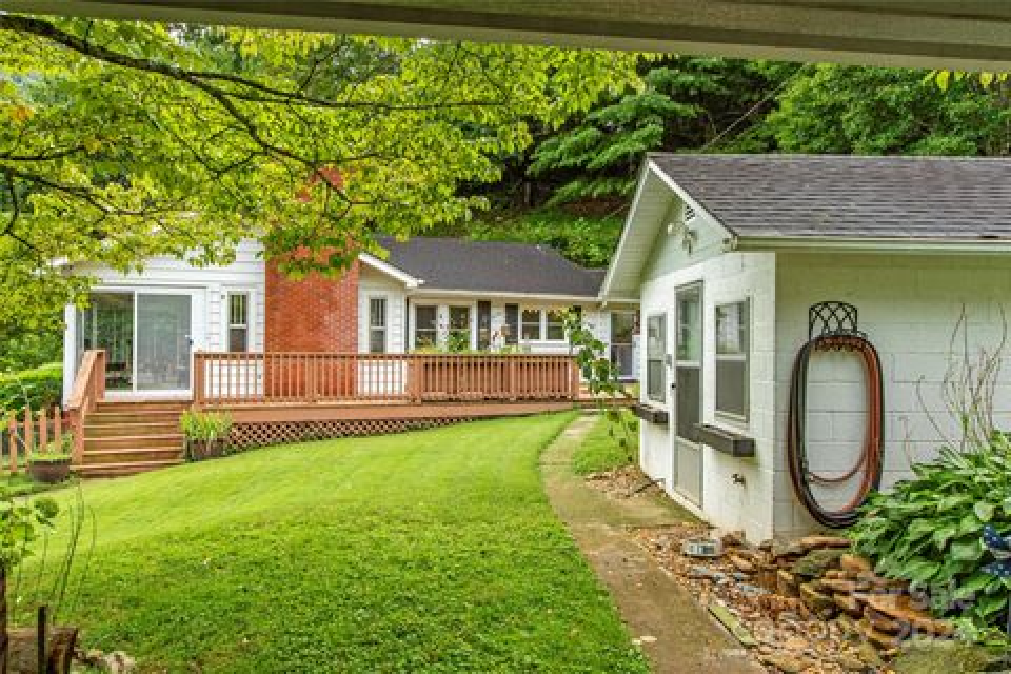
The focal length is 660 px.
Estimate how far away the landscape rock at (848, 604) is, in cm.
418.8
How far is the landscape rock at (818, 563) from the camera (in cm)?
471.9
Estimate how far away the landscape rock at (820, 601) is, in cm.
442.2
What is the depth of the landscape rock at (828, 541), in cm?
496.9
